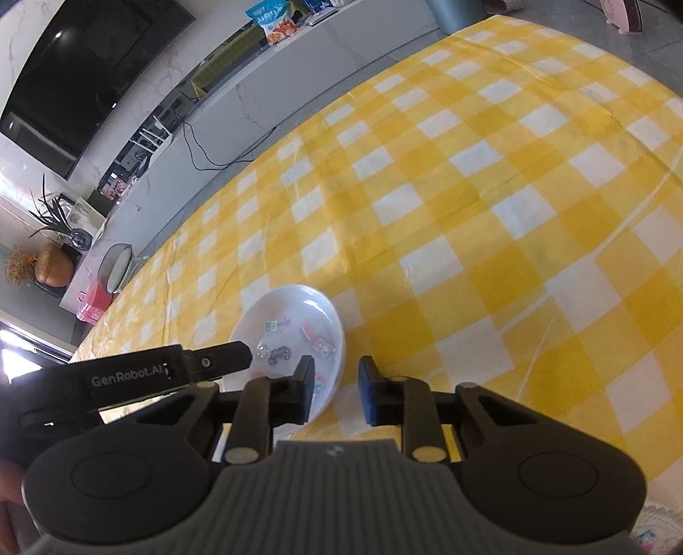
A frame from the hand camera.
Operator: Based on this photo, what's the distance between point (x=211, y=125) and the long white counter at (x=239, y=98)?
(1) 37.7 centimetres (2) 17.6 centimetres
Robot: 2
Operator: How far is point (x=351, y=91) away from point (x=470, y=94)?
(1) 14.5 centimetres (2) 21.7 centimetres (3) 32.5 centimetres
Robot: 1
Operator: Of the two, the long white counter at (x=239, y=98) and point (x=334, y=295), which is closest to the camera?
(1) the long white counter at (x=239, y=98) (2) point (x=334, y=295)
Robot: 2
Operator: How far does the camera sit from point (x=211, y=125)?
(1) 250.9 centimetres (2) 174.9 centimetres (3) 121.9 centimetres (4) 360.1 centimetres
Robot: 3
